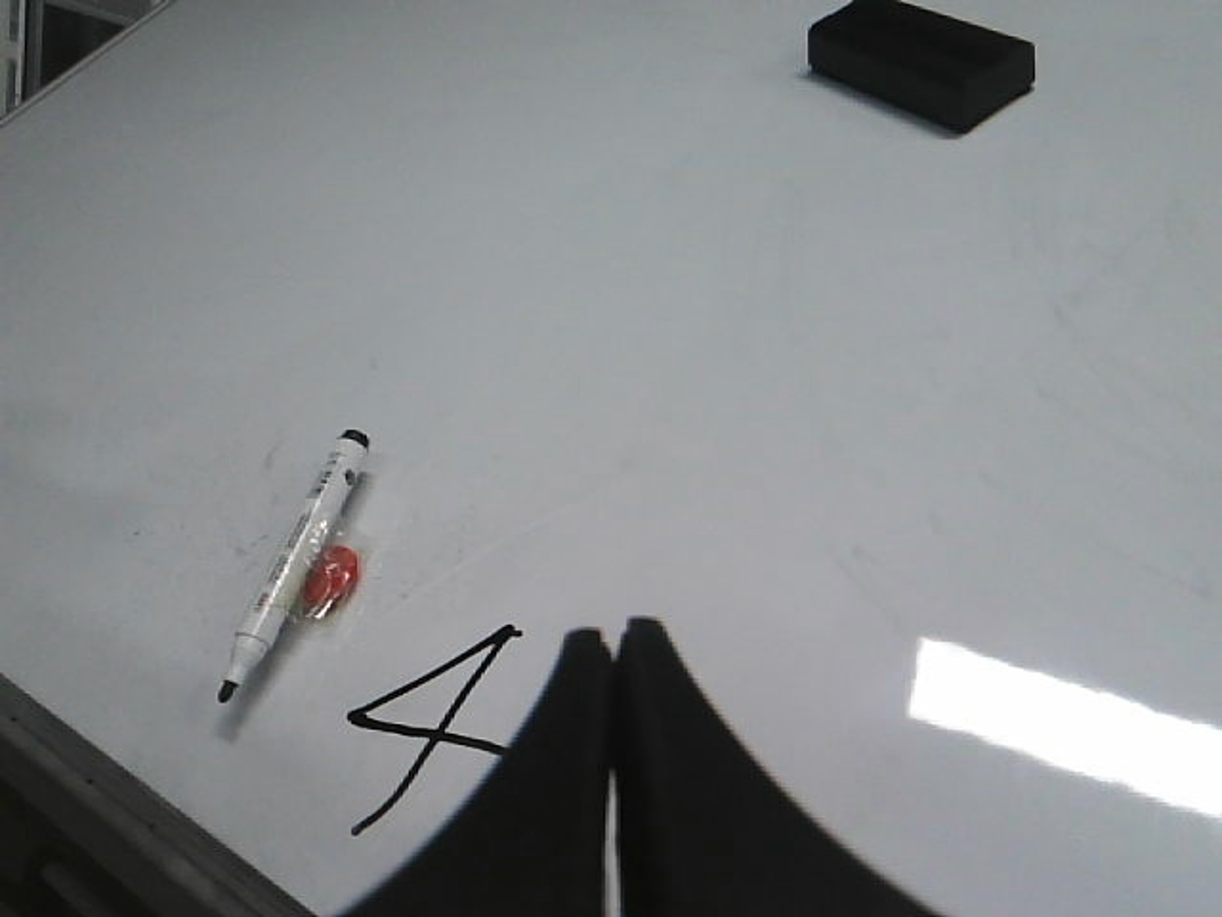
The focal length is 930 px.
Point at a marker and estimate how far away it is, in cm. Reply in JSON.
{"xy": [312, 533], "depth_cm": 38.8}
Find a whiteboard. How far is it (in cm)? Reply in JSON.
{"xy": [753, 362], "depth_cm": 40.4}
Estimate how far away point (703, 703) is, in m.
0.092
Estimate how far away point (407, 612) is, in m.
0.371
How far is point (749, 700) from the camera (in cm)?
30.7
